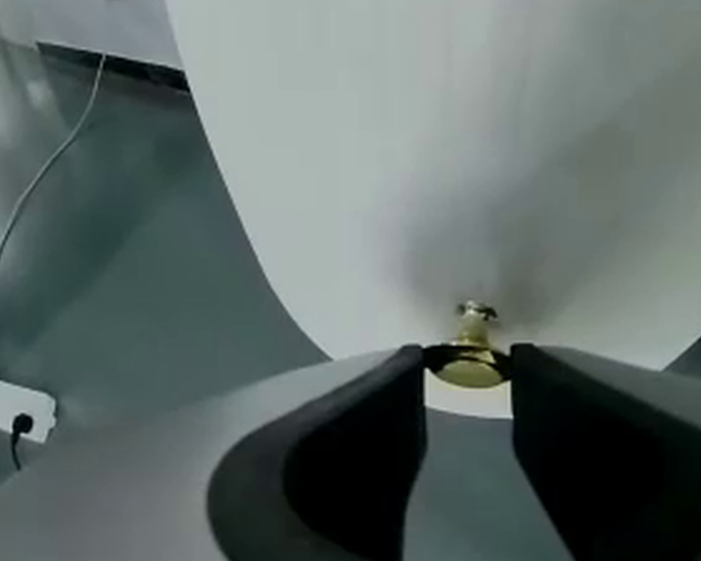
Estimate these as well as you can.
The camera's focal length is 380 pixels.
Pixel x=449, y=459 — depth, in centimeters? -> Roughly 67.2 centimeters from the viewpoint.
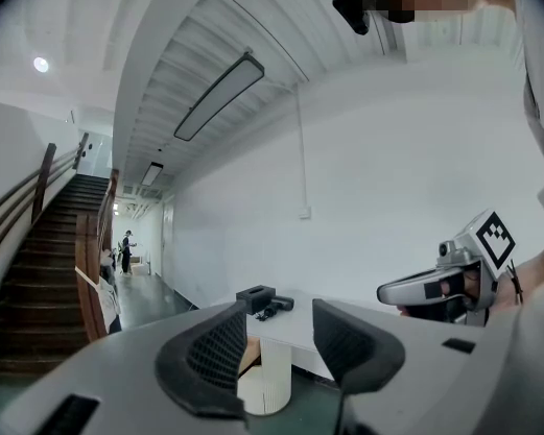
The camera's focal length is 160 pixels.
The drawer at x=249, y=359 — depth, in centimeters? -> Roughly 58.8 centimeters from the viewpoint.
